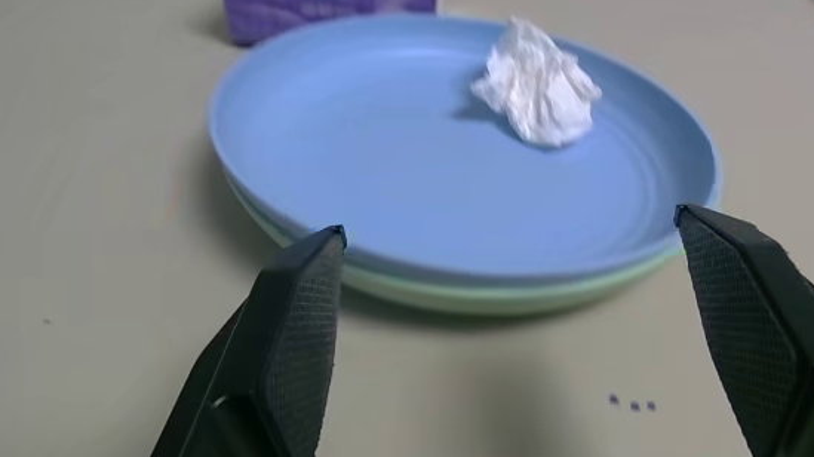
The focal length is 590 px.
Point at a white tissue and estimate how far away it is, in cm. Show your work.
Location: (535, 82)
Endpoints: (511, 124), (565, 54)
Span in pixels = √((565 − 511)² + (124 − 54)²) = 88 px
Physical span ≈ 4.0 cm
Distance from the camera = focal length × physical span ÷ span in pixels = 590 × 4.0 ÷ 88 = 26.8 cm
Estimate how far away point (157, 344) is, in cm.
18.5
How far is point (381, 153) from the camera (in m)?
0.249
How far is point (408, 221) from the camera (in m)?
0.219
